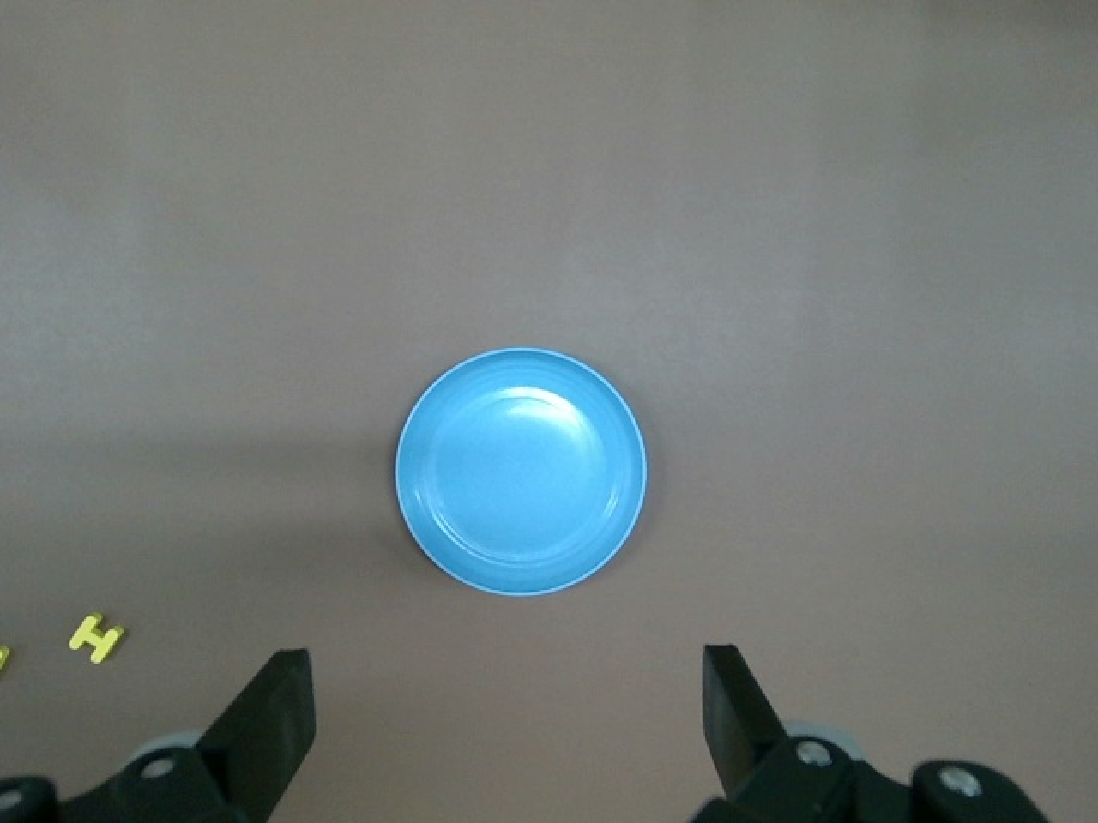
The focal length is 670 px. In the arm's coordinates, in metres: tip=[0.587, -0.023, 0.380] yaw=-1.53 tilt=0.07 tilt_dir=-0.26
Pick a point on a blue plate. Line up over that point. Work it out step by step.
Blue plate: at (524, 472)
Where the gripper would land: (525, 465)
Gap right in the image ~ -0.002 m
Gap up in the image ~ -0.006 m
Image right, in the arm's axes = (cos(yaw), sin(yaw)) = (cos(-1.53), sin(-1.53)) = (0.041, -0.999)
Image up, in the arm's axes = (-sin(yaw), cos(yaw)) = (0.999, 0.041)
Move = gap right * image right + gap up * image up = -0.002 * (0.041, -0.999) + (-0.006) * (0.999, 0.041) = (-0.006, 0.002) m
Target = tip + move = (0.587, -0.023) + (-0.006, 0.002) = (0.581, -0.021) m
Length of the move = sqrt((-0.006)**2 + 0.002**2) = 0.006 m
Already lined up (within 0.02 m)? 0.006 < 0.02, so yes
